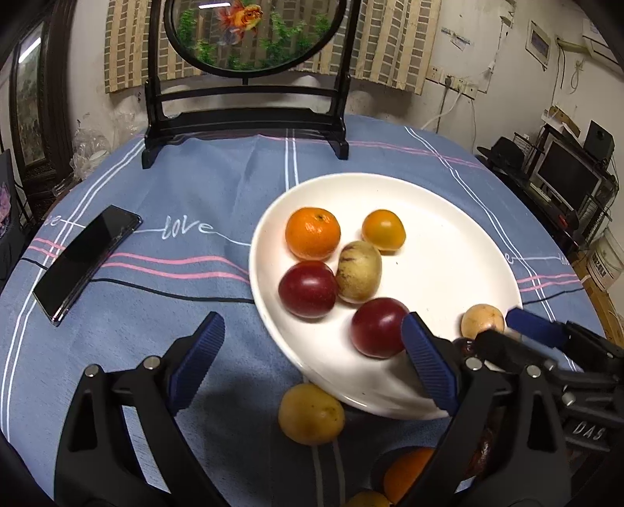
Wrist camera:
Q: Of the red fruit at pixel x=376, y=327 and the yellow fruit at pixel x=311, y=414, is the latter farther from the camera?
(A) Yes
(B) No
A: (B)
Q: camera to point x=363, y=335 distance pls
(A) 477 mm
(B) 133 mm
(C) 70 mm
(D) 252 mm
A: (B)
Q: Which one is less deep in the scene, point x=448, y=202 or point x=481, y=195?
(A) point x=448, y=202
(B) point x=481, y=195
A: (A)
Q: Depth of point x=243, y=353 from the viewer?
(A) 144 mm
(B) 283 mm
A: (A)
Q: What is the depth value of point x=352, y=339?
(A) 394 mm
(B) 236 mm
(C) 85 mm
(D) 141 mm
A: (D)
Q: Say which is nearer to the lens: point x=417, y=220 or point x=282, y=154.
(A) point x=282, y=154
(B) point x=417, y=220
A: (B)
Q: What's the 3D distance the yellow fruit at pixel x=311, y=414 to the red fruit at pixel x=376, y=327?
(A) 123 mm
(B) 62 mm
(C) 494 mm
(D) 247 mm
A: (B)
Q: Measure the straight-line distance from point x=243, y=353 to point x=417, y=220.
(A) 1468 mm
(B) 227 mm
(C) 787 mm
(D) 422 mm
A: (B)
